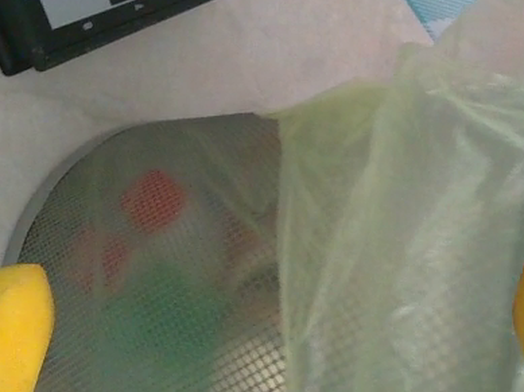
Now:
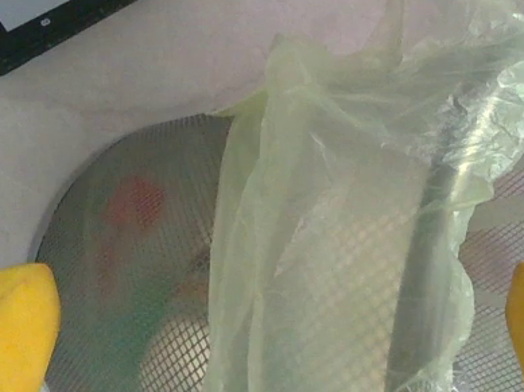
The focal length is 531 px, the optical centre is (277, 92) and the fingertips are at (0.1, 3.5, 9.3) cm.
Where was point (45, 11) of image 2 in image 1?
[88, 15]
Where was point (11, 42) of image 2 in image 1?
[54, 40]
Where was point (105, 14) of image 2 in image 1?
[141, 26]
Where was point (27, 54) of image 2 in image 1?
[67, 54]
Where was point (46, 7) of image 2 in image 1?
[90, 11]
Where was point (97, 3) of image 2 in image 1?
[134, 15]
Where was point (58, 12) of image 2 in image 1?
[100, 18]
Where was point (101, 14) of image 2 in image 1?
[137, 25]
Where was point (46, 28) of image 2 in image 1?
[87, 32]
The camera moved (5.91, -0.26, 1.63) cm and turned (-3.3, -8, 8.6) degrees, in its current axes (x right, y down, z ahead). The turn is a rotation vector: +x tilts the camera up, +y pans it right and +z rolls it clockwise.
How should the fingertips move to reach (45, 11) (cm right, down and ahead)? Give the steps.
Match in image 1: (88, 15)
Lens distortion: small
Without the rotation = (88, 15) rotated by (3.3, 8, -8.6) degrees = (155, 10)
Shift in x = 155 - 45 = 110 px
Pixels from centre = 155 - 277 = -122 px
Depth = (focal length · move right - pixels from centre · move ahead) / shift = (531 · 5.91 - (-122) · 1.63) / 110 = (3138.21 - (-198.86)) / 110 = 3337.07 / 110 = 30.3 cm
Right of the camera = (x - centre x) · depth / focal length = (45 - 277) · 30.3 / 531 = -13.2 cm
Down from the camera = (y - centre y) · depth / focal length = (11 - 92) · 30.3 / 531 = -4.6 cm
From the fingertips = (right, down, depth) - fingertips = (-13.2, -4.6, 30.3) - (0.1, 3.5, 9.3) = (-13.3, -8.1, 21.0) cm
Between the fingers? no
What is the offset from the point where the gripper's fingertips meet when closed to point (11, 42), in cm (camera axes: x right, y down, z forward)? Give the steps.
Match in image 1: (54, 40)
Lens distortion: small
Without the rotation = (54, 40) rotated by (3.3, 8, -8.6) degrees = (129, 39)
Shift in x = 129 - 11 = 118 px
Pixels from centre = 129 - 277 = -148 px
Depth = (focal length · move right - pixels from centre · move ahead) / shift = (531 · 5.91 - (-148) · 1.63) / 118 = (3138.21 - (-241.24)) / 118 = 3379.45 / 118 = 28.6 cm
Right of the camera ≈ -14.5 cm
Down from the camera ≈ -2.7 cm
From the fingertips = (right, down, depth) - fingertips = (-14.5, -2.7, 28.6) - (0.1, 3.5, 9.3) = (-14.6, -6.2, 19.3) cm
Between the fingers? no
